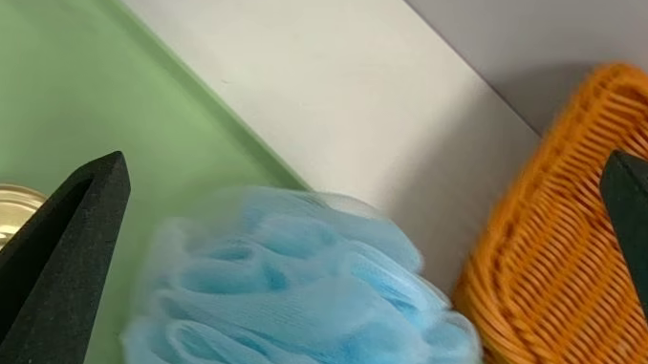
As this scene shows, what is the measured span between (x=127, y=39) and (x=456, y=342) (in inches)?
8.73

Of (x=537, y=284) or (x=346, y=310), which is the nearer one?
(x=346, y=310)

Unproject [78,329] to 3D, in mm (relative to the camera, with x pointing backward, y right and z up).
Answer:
(-93, -37, -22)

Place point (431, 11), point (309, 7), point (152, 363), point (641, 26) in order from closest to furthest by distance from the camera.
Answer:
point (152, 363) < point (641, 26) < point (309, 7) < point (431, 11)

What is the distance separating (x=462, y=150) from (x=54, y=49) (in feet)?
0.788

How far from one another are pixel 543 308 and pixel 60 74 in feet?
0.948

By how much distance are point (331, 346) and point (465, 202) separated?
20.6 centimetres

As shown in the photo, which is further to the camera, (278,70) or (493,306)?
(278,70)

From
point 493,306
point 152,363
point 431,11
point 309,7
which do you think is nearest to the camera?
point 152,363

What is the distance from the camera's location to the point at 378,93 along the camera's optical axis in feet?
1.249

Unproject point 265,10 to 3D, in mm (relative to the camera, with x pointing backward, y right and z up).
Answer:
(-369, -35, 102)

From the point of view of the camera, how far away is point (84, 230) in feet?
0.310

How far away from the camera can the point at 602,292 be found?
381 millimetres

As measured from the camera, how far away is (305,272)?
20.0 cm

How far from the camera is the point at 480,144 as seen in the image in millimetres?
399

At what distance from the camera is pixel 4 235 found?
0.757ft

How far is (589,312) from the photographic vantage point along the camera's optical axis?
0.371m

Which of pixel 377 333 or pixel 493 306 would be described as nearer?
pixel 377 333

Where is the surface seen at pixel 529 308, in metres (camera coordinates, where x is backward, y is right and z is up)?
(-0.353, 0.117, -0.072)

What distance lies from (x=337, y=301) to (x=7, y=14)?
22.5 centimetres

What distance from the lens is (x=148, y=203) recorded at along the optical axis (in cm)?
29.4

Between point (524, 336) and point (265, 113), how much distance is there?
17.7 centimetres

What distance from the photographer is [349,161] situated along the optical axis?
352 mm
